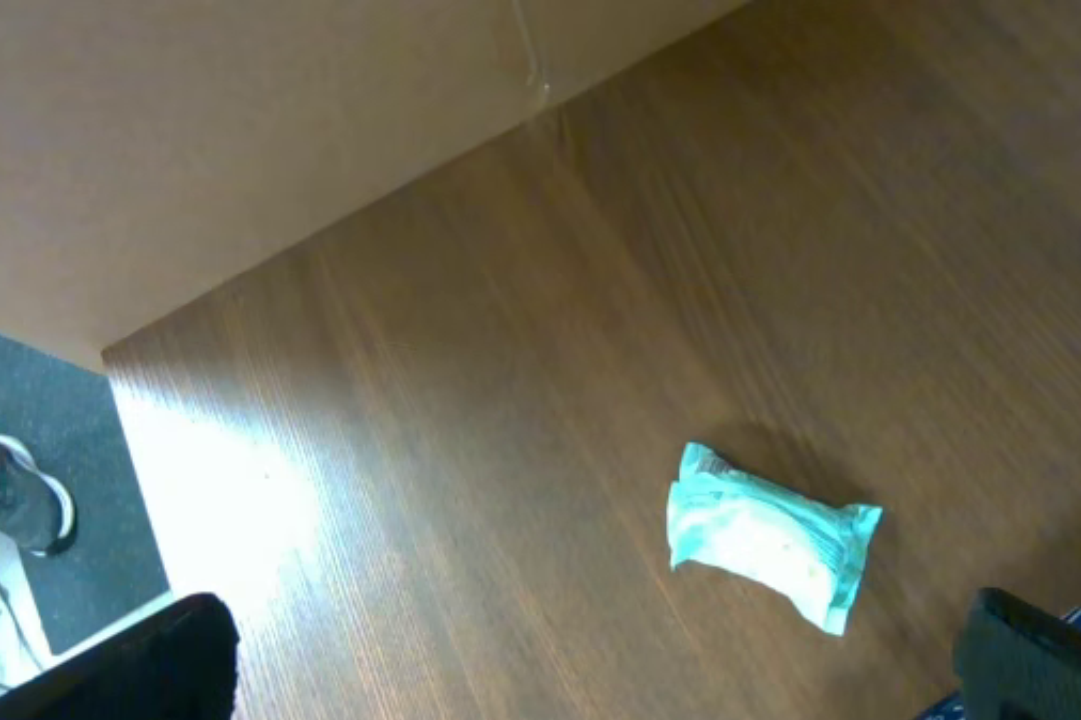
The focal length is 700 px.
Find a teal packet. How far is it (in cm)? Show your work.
Pixel: (753, 530)
Opposite edges: (669, 505), (861, 572)
Size in the image = √((861 - 669)² + (572 - 505)²) = 203 px
True size ≈ 11.3 cm
Distance = focal length × true size / size in the image = 700 × 11.3 / 203 = 39.0 cm
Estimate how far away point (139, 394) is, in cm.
50.8
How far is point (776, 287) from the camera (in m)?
0.481
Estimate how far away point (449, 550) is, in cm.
44.3
